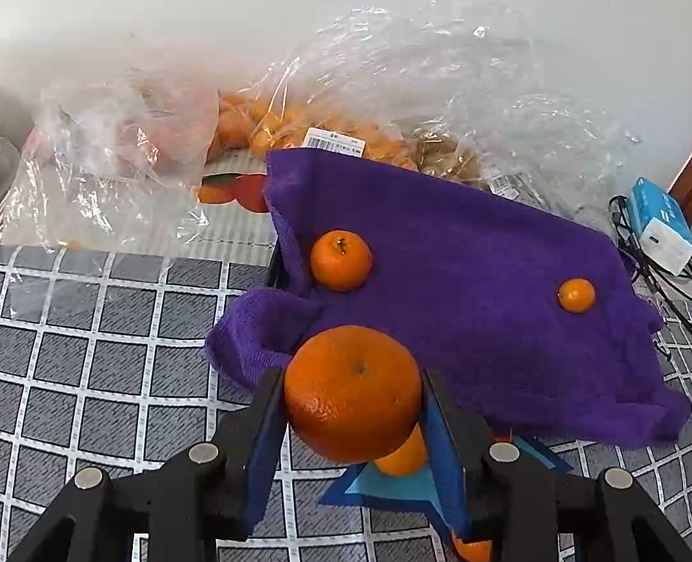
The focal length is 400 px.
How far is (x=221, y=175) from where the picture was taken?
34.2cm

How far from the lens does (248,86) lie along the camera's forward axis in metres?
0.39

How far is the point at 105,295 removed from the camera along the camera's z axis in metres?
0.23

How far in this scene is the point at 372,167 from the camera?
332 mm

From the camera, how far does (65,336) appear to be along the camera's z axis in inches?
8.21

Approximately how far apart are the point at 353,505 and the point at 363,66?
0.37 metres

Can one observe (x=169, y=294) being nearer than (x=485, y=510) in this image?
No

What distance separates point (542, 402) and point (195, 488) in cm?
21.7

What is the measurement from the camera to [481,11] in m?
0.27

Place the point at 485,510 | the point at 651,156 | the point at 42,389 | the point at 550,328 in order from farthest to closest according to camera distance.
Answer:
the point at 651,156, the point at 550,328, the point at 42,389, the point at 485,510

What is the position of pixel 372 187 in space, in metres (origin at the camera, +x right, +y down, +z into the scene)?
(0.023, -0.080, 0.333)

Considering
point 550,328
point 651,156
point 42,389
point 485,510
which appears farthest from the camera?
point 651,156

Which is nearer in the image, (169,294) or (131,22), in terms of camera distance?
(169,294)

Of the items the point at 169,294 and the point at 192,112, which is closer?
the point at 169,294

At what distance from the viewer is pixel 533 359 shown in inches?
10.84

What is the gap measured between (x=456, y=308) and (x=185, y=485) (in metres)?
0.26

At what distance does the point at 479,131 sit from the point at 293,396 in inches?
14.68

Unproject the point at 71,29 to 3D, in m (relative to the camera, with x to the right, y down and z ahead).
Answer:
(-0.319, -0.289, 0.303)

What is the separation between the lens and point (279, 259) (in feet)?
0.82

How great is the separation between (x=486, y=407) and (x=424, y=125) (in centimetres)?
29.6

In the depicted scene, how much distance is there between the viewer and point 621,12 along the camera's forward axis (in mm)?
314

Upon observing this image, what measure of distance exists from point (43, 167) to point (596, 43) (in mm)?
599

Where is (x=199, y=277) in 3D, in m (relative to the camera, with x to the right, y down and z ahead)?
(-0.100, -0.002, 0.257)
